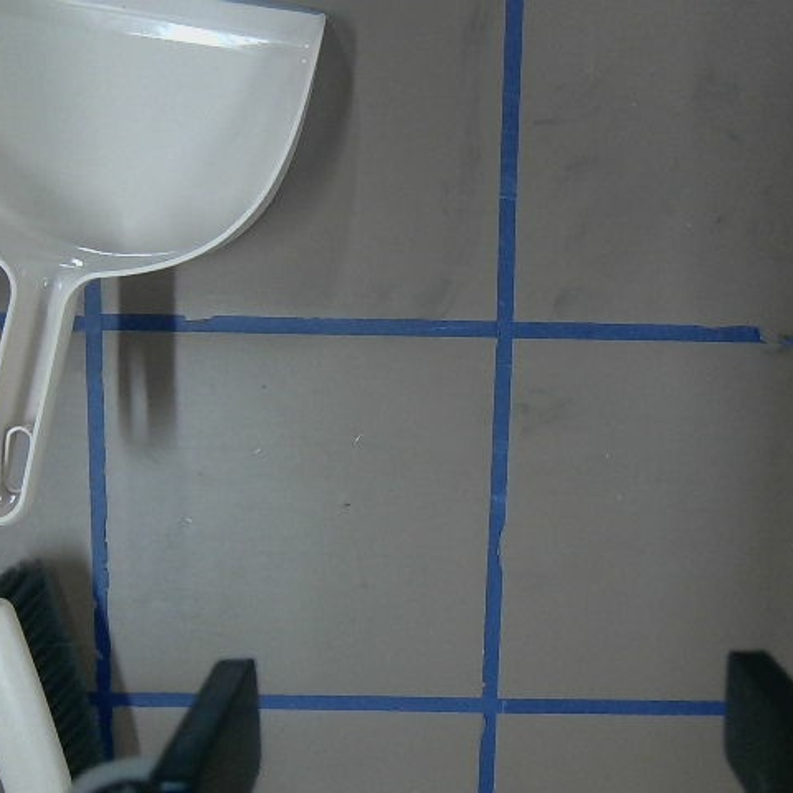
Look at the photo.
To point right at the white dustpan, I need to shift 8 in left and 7 in up.
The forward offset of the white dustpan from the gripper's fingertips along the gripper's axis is 12 in.
